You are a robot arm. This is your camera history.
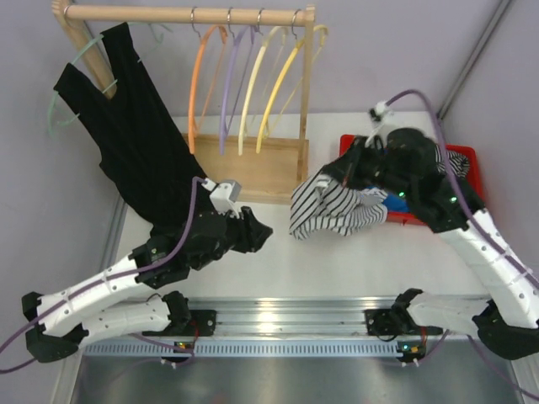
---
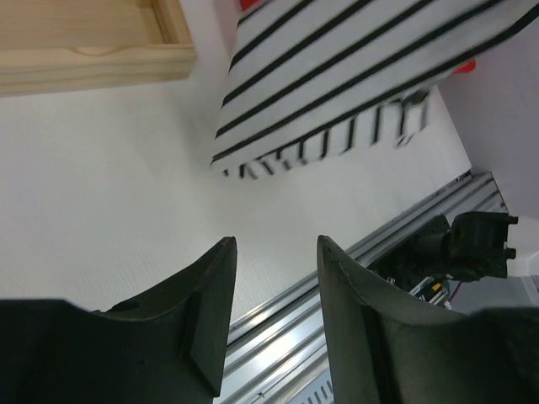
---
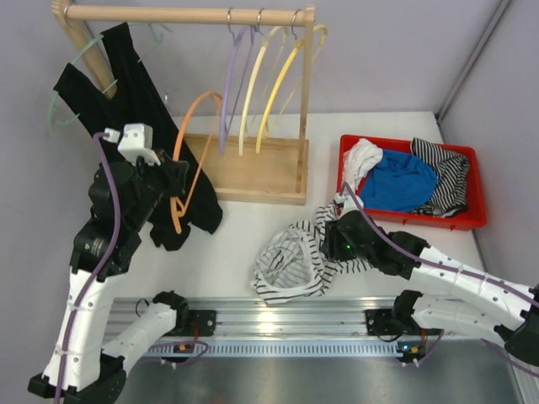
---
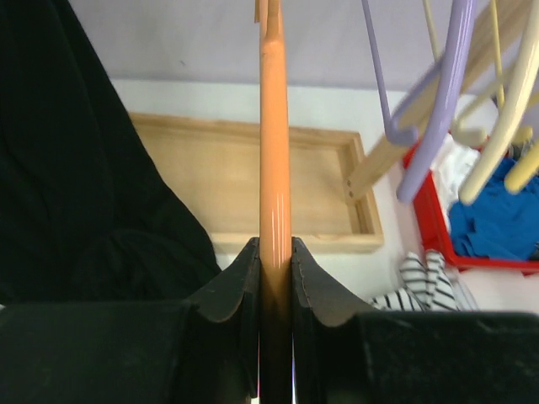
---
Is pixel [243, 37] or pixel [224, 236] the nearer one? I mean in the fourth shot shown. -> Pixel [224, 236]
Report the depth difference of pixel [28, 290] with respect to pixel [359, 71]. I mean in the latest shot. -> -377 mm
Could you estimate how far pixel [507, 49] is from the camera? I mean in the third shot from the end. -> 589 mm
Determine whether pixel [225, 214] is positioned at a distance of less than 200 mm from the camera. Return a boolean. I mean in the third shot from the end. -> False
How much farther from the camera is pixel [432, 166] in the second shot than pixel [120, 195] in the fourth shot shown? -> 169 mm
